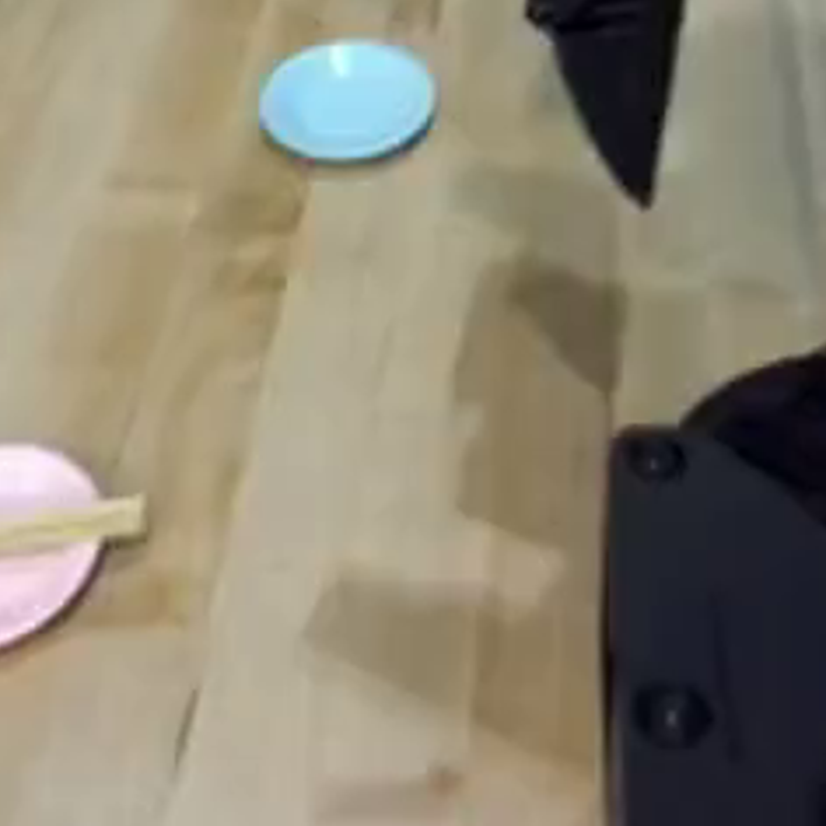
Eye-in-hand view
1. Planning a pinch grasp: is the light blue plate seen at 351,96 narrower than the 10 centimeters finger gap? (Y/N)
Y
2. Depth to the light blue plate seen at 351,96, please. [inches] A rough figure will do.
roughly 24 inches
